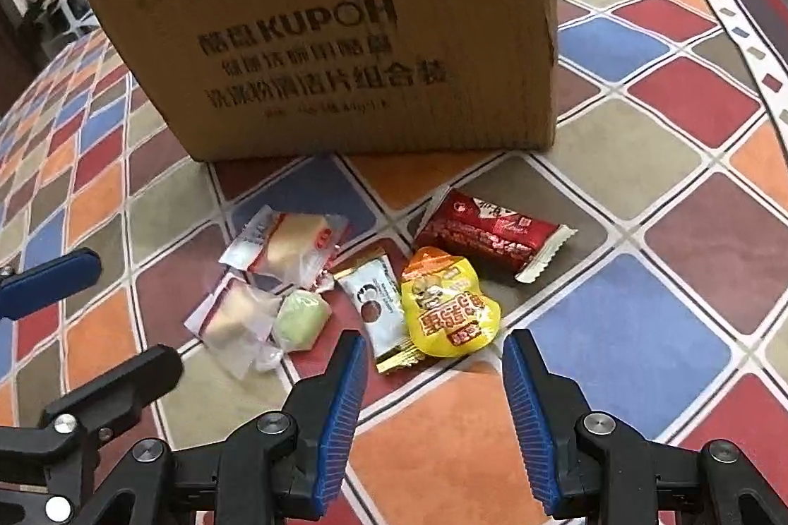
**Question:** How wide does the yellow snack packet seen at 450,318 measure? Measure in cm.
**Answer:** 3.0

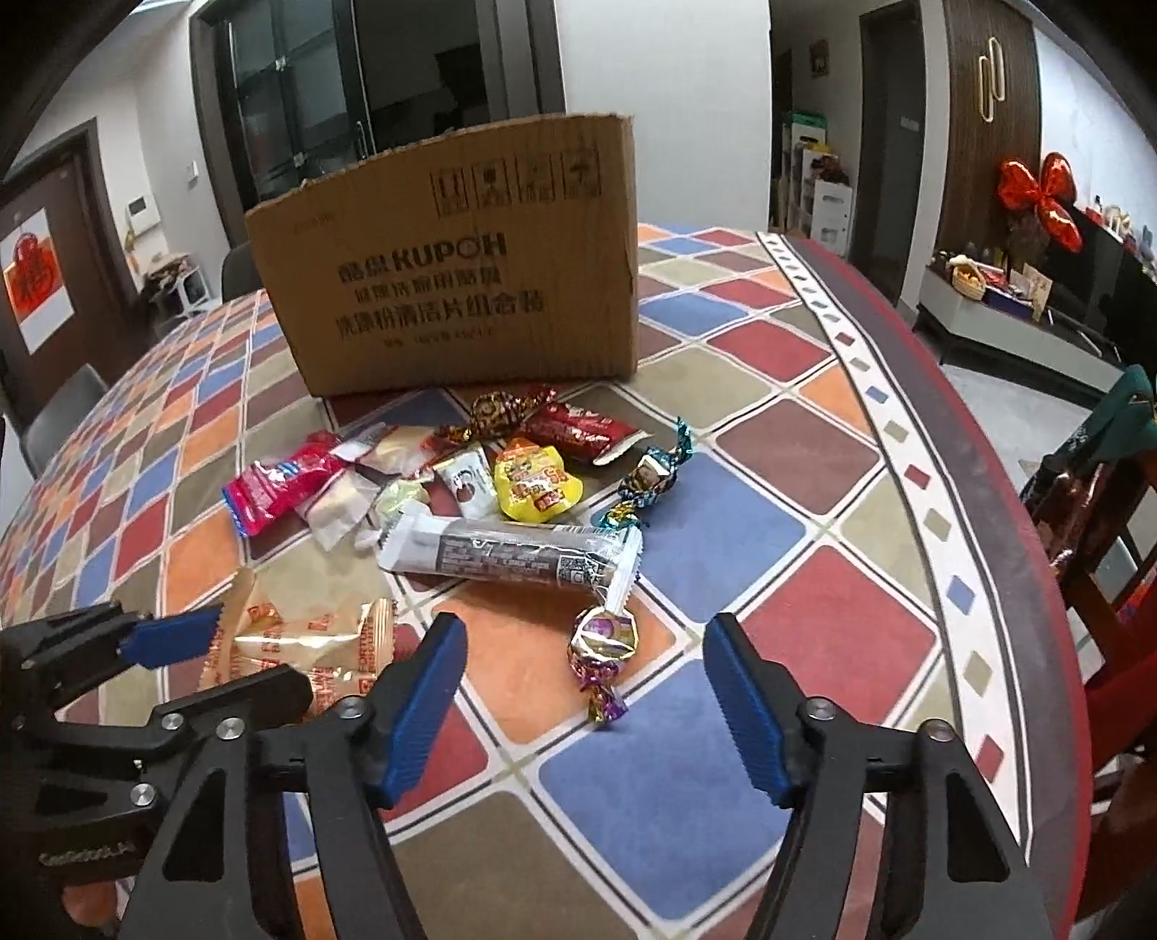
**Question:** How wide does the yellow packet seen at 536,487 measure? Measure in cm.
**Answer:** 3.3

